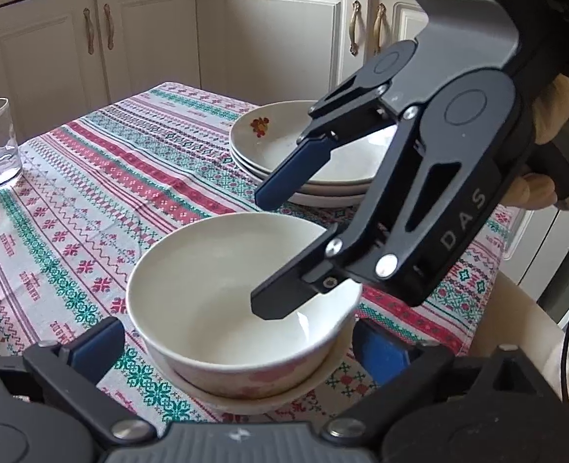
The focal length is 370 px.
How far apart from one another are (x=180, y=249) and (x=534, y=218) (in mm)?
917

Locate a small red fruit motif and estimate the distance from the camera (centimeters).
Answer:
[260,127], 39.6 centimeters

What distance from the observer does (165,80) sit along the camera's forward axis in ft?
3.671

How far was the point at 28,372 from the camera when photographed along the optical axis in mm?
76

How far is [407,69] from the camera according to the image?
0.158 metres

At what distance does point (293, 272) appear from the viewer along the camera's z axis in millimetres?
137

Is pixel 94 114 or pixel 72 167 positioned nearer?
pixel 72 167

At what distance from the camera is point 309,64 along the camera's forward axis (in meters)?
0.948

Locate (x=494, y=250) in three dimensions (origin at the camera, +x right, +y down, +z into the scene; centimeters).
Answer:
(19.7, 1.7, 30.3)

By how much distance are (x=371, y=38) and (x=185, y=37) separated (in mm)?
655

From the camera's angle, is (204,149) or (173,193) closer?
(173,193)

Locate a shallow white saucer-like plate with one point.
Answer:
(245,404)

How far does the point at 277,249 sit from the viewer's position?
20.2 centimetres

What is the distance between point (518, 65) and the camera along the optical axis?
0.327 feet

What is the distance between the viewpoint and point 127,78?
1000mm

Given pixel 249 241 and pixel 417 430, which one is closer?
pixel 417 430

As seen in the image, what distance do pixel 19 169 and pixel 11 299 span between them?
0.220 metres

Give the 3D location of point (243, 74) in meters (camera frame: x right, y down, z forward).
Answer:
(-0.123, -0.513, 1.119)
